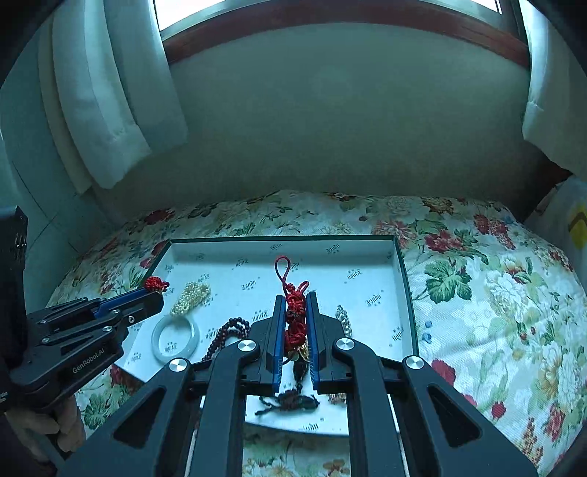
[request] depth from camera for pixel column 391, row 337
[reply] ~19.8 cm.
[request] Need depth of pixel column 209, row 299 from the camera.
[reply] ~26.7 cm.
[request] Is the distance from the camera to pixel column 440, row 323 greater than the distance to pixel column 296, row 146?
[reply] No.
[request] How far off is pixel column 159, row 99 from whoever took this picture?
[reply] ~30.7 cm.
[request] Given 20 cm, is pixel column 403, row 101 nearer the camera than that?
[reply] No.
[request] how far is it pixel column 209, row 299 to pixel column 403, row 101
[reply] ~47.5 cm.
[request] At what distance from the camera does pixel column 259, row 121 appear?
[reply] ~40.1 cm.
